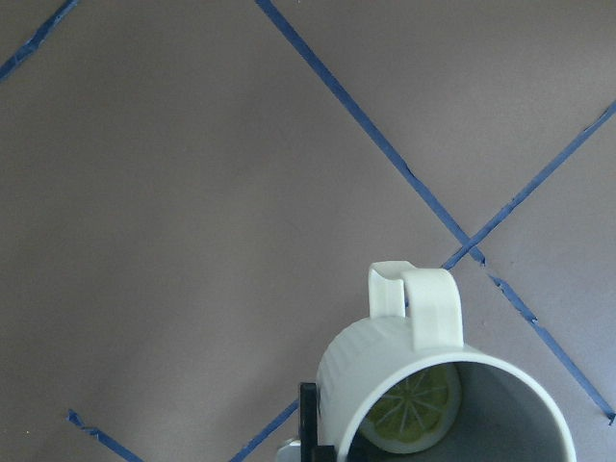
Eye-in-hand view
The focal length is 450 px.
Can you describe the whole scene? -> The view looks down on a plain grey-brown surface crossed by blue lines that look like tape. Towards the lower right is a white mug with its handle pointing up the picture and a round greenish-yellow item inside. A narrow dark piece, probably part of the gripper, shows at the bottom edge beside the mug.
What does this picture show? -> A white mug with something round and greenish-yellow inside it is near the bottom of a grey surface marked with blue lines.
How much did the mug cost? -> The photo can't show that.
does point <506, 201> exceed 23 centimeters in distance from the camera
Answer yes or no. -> yes
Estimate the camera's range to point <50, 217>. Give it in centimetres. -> 39.1
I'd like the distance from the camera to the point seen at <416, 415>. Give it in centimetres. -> 21.6
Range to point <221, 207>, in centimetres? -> 41.2
